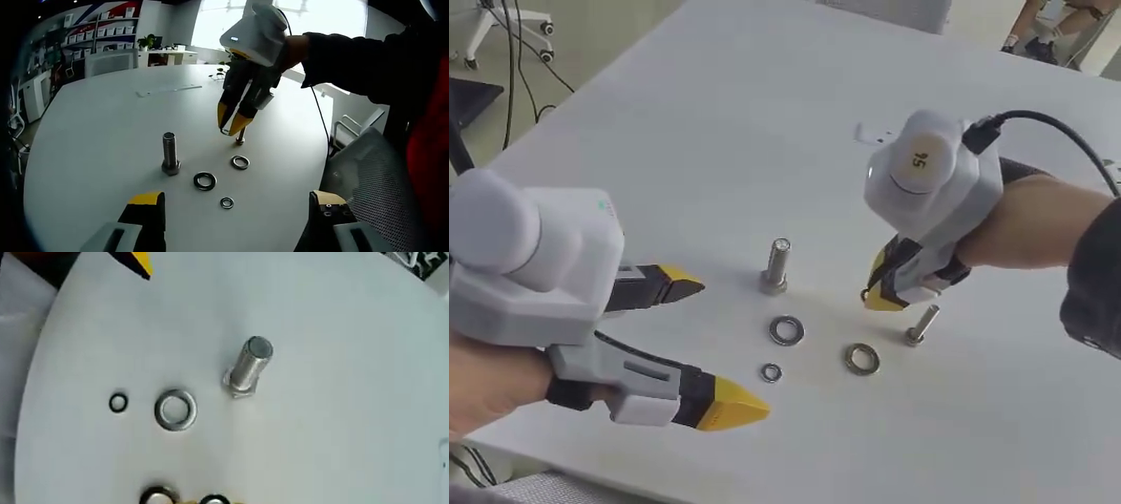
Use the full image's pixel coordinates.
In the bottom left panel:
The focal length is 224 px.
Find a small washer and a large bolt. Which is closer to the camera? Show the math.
Small washer: at (118, 403), depth ≈ 18.4 cm
Large bolt: at (245, 366), depth ≈ 14.7 cm
Depths: 14.7 < 18.4
Closer to the camera: large bolt
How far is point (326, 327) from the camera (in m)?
0.22
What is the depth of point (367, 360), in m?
0.22
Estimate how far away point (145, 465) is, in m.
0.17
